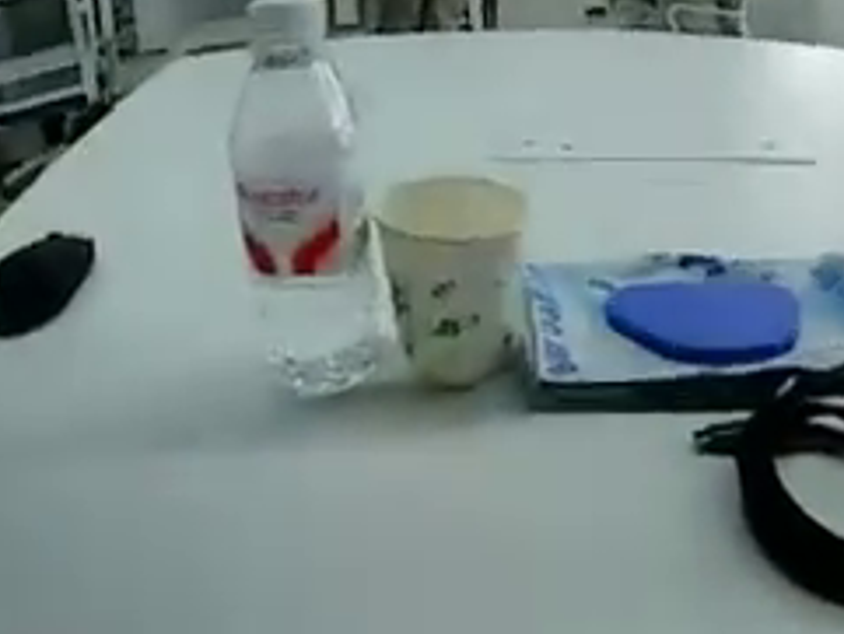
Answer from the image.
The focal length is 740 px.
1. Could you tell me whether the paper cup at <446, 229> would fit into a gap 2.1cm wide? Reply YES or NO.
NO
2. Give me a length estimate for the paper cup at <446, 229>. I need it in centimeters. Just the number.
10
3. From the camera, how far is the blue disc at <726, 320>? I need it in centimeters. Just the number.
37
